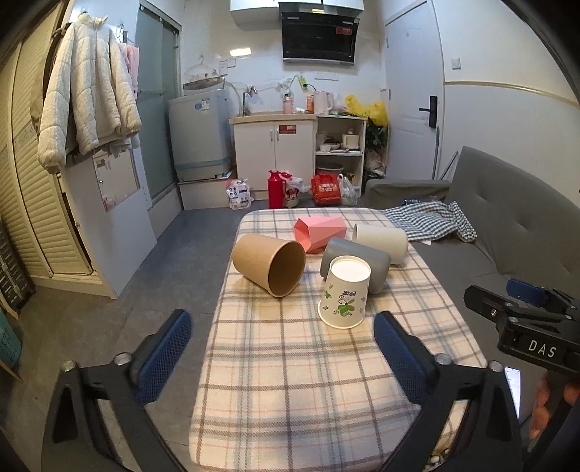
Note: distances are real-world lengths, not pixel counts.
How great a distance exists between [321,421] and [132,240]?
1.45 metres

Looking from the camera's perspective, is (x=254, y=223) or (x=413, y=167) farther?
(x=413, y=167)

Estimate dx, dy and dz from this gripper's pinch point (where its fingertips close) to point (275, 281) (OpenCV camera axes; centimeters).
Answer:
(-1.1, 2.0, 24.0)

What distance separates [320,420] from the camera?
0.18 meters

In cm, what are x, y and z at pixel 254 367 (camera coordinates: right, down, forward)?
(-3.3, 14.5, 24.5)

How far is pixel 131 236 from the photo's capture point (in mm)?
1201

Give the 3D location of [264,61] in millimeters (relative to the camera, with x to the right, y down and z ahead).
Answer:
(-175, -1919, 1698)

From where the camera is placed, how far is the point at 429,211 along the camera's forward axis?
0.95m

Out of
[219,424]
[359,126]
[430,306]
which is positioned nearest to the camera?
[219,424]

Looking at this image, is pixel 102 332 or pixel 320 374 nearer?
pixel 320 374

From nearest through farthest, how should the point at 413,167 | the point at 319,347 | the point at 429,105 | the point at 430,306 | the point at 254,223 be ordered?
the point at 319,347 → the point at 430,306 → the point at 254,223 → the point at 429,105 → the point at 413,167

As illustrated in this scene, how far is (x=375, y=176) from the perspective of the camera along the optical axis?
7.128ft

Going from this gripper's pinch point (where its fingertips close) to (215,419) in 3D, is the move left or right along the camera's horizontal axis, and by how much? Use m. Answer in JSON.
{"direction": "left", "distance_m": 0.072}

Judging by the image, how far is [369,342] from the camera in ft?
0.88

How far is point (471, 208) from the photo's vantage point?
828mm

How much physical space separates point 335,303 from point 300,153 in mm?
1851

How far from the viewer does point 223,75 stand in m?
1.75

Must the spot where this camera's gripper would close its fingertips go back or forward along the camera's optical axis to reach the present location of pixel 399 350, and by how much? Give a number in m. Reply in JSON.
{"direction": "back", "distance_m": 0.053}

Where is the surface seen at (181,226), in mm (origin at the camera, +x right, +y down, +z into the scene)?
(-856, -187, 1757)

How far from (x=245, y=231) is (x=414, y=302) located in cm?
39.6

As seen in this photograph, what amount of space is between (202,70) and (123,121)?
1610 mm

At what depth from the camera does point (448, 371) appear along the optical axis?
2.13 inches

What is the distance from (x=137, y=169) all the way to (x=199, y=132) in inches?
26.20

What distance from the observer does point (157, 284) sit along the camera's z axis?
113.8cm

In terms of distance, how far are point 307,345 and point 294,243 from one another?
5.94 inches

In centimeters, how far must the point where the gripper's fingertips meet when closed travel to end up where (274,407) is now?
15.7

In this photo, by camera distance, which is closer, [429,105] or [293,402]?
[293,402]
